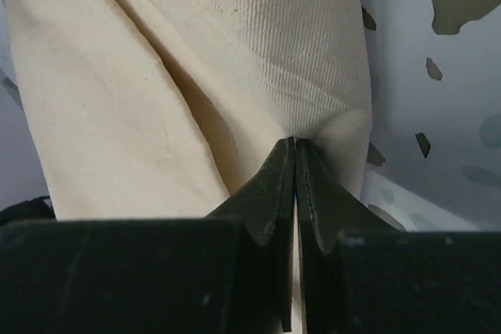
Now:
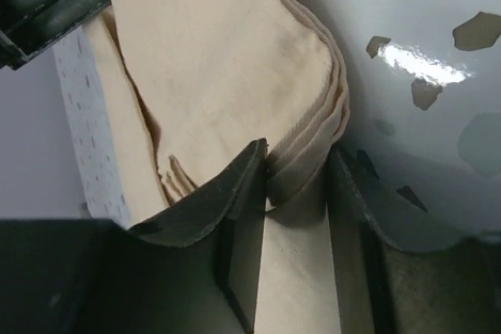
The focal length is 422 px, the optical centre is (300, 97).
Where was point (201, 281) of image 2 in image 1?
on the gripper
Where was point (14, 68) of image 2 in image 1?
out of view
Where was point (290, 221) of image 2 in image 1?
moved
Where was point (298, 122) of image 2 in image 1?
moved
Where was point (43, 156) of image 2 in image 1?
out of view
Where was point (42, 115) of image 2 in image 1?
out of view
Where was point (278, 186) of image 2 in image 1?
moved
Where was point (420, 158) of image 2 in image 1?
moved
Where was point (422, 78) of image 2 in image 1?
moved
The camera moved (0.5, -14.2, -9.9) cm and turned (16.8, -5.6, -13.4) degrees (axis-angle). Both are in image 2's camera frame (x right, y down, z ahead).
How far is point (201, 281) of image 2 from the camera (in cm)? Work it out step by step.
In image 1: it moves with the camera, so can't triangulate
Depth: about 5.1 cm
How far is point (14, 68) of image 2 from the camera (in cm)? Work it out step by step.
In image 1: out of view, so can't triangulate
Depth: about 30.6 cm
